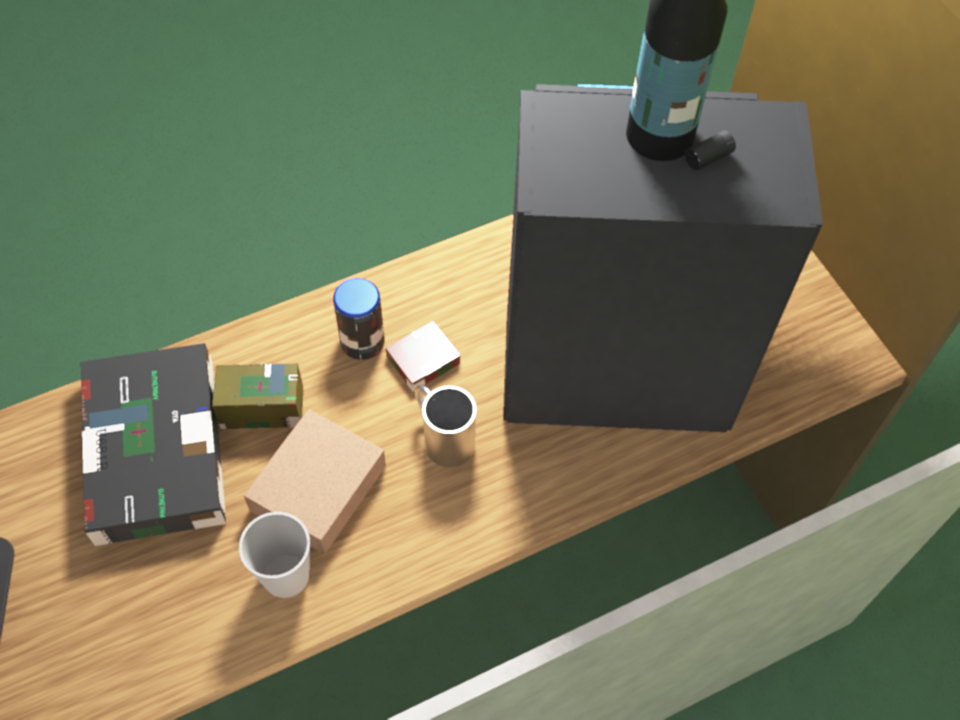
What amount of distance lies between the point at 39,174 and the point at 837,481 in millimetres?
1927

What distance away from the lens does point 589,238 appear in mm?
1264

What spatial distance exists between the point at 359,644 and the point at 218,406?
782mm

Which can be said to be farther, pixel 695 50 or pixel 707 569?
pixel 707 569

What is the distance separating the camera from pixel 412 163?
9.117ft

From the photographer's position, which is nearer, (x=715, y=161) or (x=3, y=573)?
(x=715, y=161)

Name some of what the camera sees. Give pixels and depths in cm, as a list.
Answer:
- mug (448, 416): 162.4 cm
- cup (277, 553): 152.9 cm

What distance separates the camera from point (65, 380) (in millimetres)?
2464

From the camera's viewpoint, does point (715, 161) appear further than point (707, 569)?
No

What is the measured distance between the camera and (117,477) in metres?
1.537

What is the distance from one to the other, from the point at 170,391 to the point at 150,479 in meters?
0.133

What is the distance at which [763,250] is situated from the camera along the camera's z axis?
127.0 cm

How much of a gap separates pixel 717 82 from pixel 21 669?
2.172m

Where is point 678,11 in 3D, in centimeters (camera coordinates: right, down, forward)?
(18.9, -33.1, 110.3)

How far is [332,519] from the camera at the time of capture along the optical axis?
1.514 metres

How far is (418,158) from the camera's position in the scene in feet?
9.144

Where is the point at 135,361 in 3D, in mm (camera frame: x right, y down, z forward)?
(-482, 2, 1627)

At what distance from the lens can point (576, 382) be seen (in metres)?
1.539
